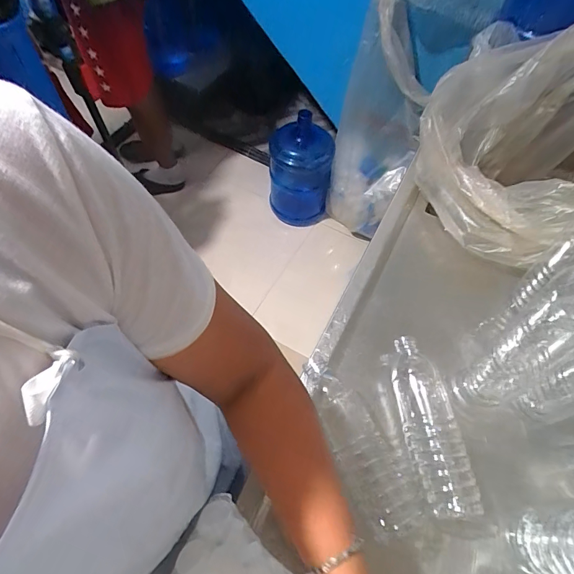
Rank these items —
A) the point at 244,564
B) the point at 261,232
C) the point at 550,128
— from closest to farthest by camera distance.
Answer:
the point at 244,564
the point at 550,128
the point at 261,232

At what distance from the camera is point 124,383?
0.758ft

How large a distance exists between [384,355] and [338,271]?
1.50 m

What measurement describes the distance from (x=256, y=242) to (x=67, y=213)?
74.16 inches

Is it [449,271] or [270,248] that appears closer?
[449,271]

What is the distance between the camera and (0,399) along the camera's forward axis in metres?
0.17

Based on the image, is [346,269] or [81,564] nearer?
[81,564]

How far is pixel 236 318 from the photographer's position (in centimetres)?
33.0

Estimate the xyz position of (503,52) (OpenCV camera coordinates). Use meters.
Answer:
(0.388, -0.420, 0.697)

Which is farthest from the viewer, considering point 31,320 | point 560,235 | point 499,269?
point 499,269

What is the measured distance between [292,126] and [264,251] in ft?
2.27

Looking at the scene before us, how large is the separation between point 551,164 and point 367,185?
0.74 metres

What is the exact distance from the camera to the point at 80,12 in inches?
45.23

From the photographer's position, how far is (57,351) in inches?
7.27

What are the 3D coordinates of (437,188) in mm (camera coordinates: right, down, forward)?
(255, -168, 662)

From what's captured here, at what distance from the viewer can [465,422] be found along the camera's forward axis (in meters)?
0.48

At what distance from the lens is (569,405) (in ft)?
1.51

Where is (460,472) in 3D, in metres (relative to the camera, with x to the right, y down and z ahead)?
(0.196, 0.209, 0.440)

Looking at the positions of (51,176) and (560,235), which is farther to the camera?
(560,235)

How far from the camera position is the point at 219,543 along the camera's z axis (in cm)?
37.6

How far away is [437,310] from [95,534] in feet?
1.70

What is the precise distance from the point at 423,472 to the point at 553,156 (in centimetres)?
76.3

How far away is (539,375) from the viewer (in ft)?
1.50
